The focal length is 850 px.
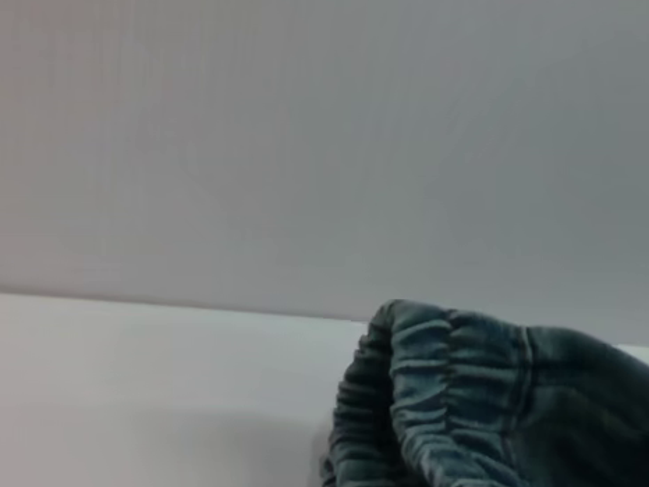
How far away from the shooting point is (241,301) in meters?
0.37

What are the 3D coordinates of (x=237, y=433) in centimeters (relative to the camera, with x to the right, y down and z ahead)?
(-3.2, 7.0, 31.3)

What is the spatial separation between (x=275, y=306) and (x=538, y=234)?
0.12m

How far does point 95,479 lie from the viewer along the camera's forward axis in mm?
285

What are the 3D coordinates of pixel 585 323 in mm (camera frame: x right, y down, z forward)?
(119, 37, 387)

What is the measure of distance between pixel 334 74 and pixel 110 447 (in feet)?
0.51

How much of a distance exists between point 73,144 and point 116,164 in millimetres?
17

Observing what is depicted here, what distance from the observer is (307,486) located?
0.30 metres

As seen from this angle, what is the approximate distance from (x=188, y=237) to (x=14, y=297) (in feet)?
0.25

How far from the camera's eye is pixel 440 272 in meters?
0.36

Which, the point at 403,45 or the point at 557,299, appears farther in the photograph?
the point at 557,299

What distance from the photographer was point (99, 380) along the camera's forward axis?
1.063 feet

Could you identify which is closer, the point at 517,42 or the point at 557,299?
the point at 517,42

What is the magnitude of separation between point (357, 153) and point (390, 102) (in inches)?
0.98

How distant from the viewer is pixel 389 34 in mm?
299

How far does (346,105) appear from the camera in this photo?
315 mm

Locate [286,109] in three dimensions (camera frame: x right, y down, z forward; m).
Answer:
(-0.014, -0.050, 0.315)

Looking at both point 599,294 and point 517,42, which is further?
point 599,294

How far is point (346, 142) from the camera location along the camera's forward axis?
1.066 feet

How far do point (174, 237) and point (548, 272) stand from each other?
0.16 meters

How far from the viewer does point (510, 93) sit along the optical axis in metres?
0.32
